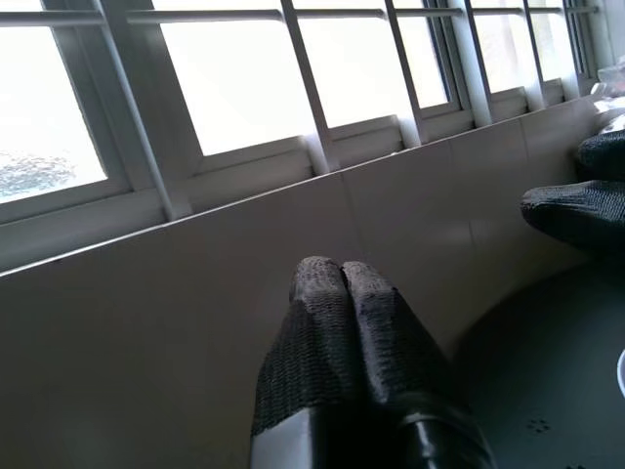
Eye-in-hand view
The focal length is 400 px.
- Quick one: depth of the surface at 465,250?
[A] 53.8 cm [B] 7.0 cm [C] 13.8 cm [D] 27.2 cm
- A
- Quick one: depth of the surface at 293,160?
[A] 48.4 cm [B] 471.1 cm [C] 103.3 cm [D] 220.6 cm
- A
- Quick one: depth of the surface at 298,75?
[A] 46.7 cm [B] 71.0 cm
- A
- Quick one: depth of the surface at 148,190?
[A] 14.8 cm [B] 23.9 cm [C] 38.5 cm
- C
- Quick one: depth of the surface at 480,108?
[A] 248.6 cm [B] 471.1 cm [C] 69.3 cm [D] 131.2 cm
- C
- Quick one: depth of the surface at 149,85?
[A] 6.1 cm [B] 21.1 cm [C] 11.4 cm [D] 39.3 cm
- D
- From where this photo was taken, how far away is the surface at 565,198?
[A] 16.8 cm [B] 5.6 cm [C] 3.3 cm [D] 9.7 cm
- A
